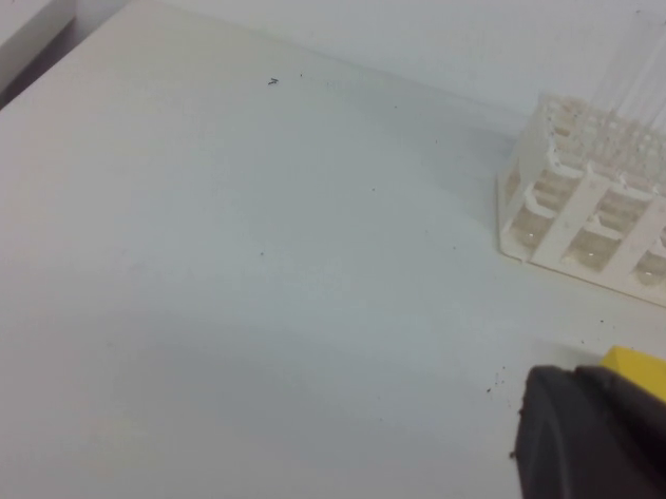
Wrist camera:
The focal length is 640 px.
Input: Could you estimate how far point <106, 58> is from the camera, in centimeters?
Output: 60.0 centimeters
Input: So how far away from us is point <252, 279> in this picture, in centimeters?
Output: 40.1 centimeters
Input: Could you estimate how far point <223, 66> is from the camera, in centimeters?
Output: 63.9 centimeters
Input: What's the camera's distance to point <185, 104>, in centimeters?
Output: 56.0 centimeters
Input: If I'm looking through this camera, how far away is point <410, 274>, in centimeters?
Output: 44.0 centimeters
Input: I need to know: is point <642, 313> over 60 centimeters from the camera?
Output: No
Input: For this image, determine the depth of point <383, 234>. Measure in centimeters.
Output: 47.2 centimeters
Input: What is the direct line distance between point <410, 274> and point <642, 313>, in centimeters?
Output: 17.1 centimeters
